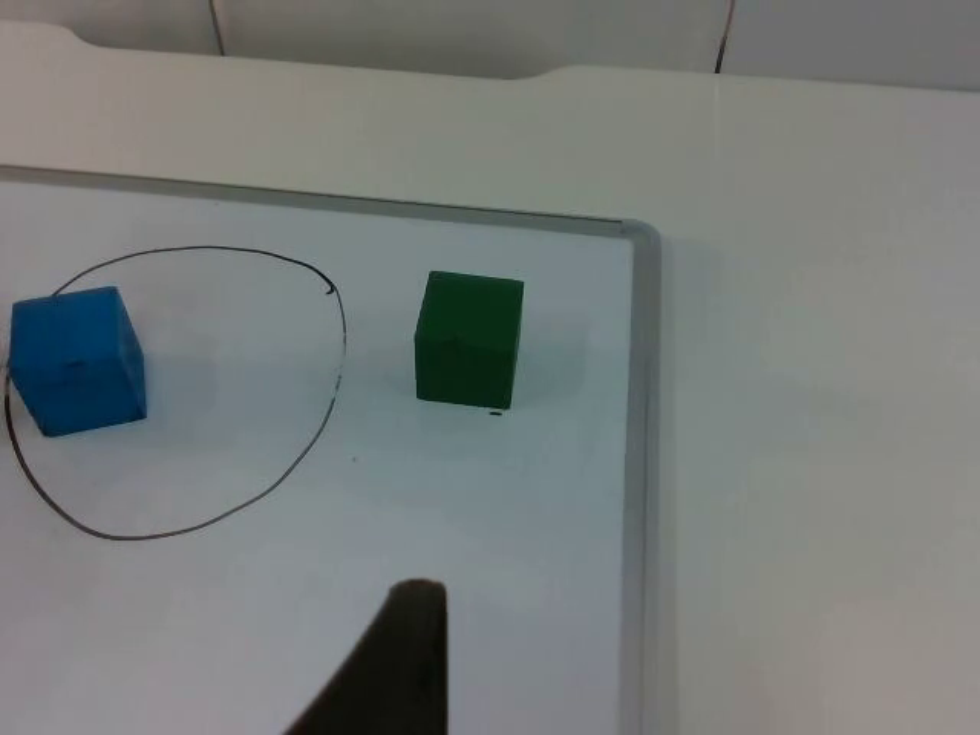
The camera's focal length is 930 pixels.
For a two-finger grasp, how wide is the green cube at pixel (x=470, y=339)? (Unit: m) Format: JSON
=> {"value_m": 0.050}
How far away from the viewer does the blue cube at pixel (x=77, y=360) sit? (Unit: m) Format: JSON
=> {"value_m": 0.432}
